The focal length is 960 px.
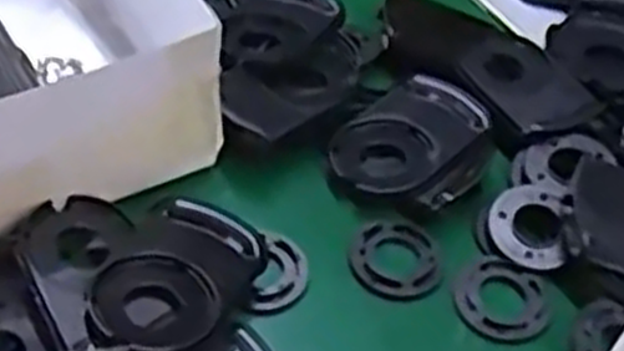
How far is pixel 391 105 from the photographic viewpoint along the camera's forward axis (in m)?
0.51

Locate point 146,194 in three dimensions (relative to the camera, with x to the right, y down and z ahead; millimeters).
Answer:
(-81, 9, 467)

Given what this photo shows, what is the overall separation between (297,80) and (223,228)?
0.11 meters

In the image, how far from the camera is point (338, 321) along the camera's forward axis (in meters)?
0.44

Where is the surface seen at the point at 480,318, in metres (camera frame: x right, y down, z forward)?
(0.075, 0.064, 0.443)

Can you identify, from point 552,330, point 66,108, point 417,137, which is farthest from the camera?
point 417,137

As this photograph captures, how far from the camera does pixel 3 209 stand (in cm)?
41.6

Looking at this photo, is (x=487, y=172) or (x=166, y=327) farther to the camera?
(x=487, y=172)

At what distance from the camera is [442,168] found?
0.48m

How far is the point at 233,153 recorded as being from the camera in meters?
0.49

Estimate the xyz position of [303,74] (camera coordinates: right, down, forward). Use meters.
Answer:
(-0.005, -0.054, 0.511)

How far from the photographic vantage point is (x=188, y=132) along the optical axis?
1.499 ft

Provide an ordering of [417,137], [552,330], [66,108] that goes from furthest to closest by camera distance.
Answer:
1. [417,137]
2. [552,330]
3. [66,108]

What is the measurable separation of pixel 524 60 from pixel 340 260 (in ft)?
0.59

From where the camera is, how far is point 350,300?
17.51 inches

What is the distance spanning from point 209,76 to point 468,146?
0.457ft

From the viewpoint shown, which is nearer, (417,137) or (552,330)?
(552,330)

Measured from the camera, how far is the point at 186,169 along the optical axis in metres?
0.47

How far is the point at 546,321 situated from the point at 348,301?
8.9cm

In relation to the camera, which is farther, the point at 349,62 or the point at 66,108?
the point at 349,62

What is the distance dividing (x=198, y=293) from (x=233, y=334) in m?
0.02

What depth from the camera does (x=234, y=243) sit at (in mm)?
434

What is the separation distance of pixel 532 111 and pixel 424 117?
0.193 ft
